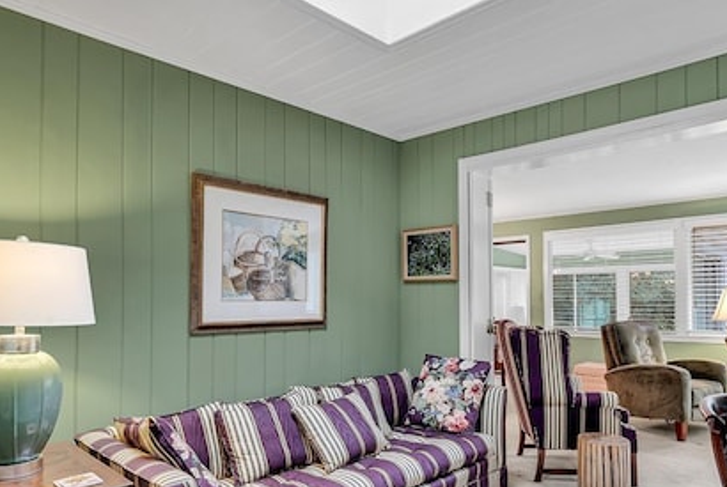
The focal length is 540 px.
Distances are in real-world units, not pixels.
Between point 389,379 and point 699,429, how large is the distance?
3318 millimetres

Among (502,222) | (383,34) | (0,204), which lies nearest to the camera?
(0,204)

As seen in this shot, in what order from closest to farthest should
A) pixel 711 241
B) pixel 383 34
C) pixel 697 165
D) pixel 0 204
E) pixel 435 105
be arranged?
pixel 0 204, pixel 383 34, pixel 435 105, pixel 697 165, pixel 711 241

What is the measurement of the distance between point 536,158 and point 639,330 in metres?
2.76

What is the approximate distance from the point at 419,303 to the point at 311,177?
4.03 ft

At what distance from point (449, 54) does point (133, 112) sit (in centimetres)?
158

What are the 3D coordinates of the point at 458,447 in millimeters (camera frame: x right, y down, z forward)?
(508, 1090, 2809)

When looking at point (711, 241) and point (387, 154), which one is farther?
point (711, 241)

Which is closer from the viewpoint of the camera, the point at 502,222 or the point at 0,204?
the point at 0,204

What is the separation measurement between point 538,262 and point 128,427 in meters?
6.55

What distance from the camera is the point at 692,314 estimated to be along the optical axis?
6.17 meters

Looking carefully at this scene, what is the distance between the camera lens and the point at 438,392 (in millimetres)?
3192

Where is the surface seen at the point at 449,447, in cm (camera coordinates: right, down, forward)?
(46, 108, 277)

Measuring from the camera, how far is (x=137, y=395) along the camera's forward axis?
8.49 feet

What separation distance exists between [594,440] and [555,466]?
2.39ft

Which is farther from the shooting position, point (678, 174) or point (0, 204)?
point (678, 174)

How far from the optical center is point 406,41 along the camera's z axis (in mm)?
2669

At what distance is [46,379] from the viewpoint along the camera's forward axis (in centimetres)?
174

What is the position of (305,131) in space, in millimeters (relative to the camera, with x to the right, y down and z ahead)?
(-360, -699, 3510)

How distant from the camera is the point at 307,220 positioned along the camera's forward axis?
344cm

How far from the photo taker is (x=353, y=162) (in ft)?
12.6

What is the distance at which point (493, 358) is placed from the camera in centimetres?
387

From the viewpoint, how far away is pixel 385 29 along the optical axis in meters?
2.70
